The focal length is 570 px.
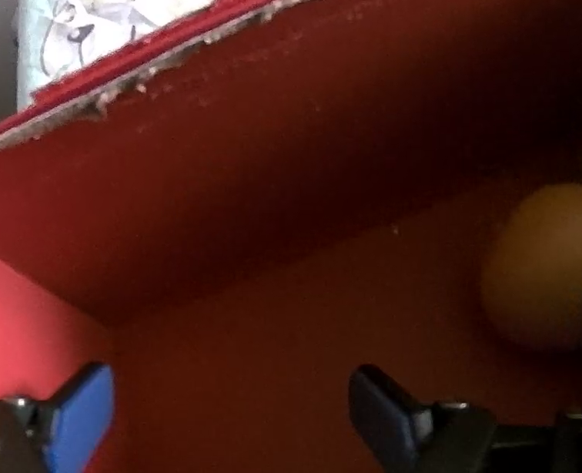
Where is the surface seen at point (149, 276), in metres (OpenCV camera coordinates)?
(-0.054, 0.015, 0.214)

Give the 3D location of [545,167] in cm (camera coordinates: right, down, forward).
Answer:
(10.7, -2.8, 22.3)

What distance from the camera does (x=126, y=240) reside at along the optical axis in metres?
0.188

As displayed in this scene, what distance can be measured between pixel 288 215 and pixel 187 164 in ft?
0.173

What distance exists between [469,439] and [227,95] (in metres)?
0.102

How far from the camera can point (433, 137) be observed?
19.3cm

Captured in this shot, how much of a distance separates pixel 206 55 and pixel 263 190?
0.064m

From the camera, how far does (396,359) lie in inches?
8.39

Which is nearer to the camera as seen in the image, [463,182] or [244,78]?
[244,78]

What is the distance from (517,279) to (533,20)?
8.0 centimetres

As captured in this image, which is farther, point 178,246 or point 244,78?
point 178,246

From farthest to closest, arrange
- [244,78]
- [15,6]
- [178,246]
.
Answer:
1. [15,6]
2. [178,246]
3. [244,78]

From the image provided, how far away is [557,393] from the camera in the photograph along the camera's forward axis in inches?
7.44

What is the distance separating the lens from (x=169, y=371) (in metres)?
0.233

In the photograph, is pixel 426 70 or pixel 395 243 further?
pixel 395 243

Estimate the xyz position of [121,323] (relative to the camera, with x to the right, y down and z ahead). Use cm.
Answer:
(-7.4, 3.8, 24.2)

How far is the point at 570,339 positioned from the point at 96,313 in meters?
0.180

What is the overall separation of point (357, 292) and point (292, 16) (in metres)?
0.125

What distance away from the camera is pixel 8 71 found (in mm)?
525

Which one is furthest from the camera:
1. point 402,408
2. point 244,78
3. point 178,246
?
point 178,246

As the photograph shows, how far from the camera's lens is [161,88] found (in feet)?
0.448

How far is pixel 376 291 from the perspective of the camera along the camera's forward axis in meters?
0.227

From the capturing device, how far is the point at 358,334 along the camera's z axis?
221 mm
